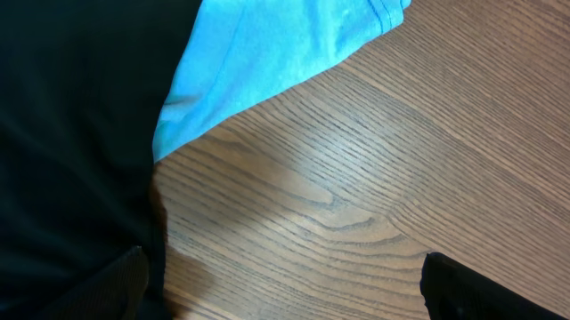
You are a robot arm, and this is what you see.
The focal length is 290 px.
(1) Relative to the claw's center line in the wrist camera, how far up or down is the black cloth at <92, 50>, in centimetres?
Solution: 5.5 cm up in the wrist view.
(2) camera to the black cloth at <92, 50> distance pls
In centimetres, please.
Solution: That's 18.3 cm.
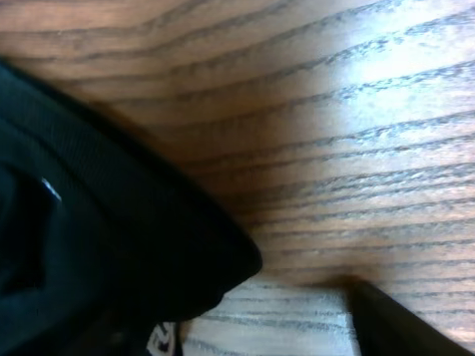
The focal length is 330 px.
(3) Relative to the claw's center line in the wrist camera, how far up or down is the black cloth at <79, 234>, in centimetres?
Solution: 1.5 cm up in the wrist view.
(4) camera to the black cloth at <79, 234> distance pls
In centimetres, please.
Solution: That's 9.6 cm.
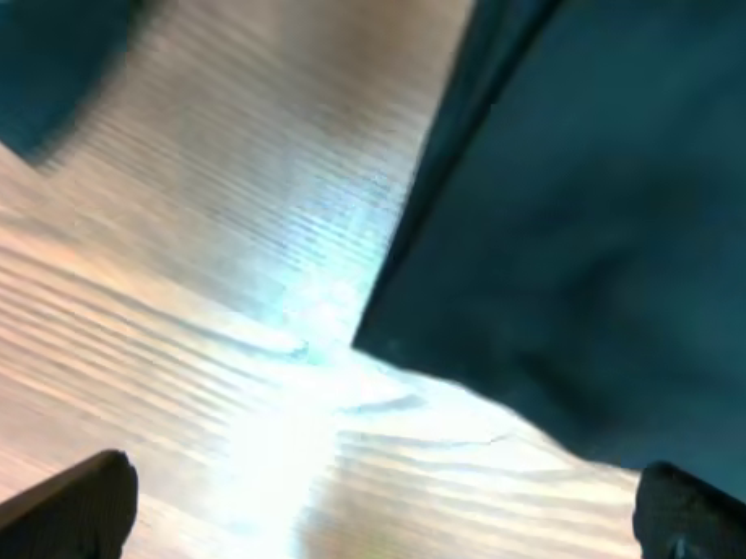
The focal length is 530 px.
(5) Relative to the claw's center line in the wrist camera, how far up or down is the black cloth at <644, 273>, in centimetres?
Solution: 1.7 cm up in the wrist view.
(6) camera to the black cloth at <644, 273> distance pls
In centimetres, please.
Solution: That's 13.6 cm.
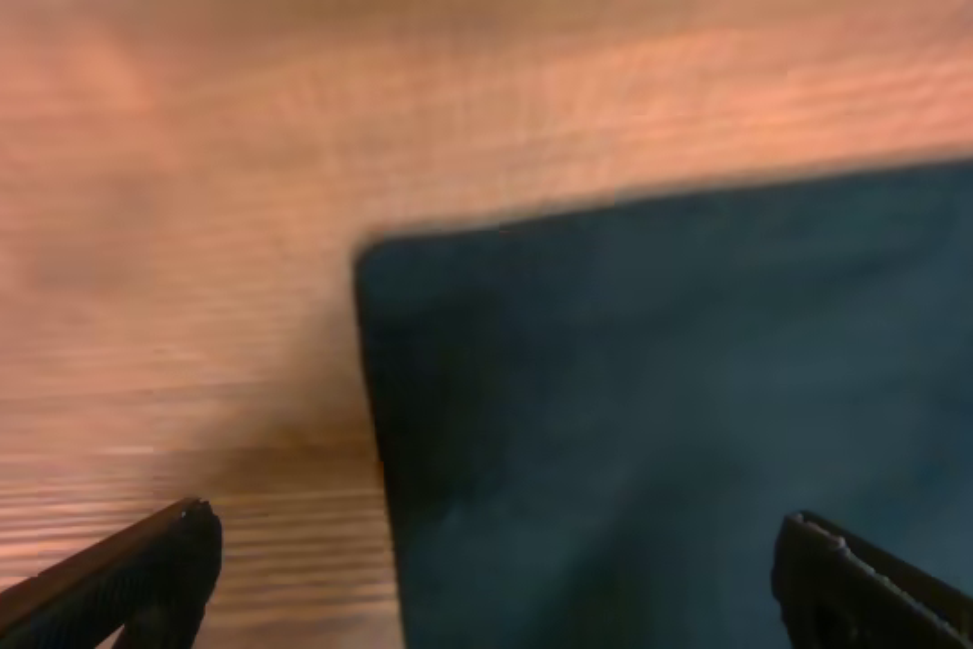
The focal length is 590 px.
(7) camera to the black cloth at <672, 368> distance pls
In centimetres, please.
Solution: That's 15.9 cm.
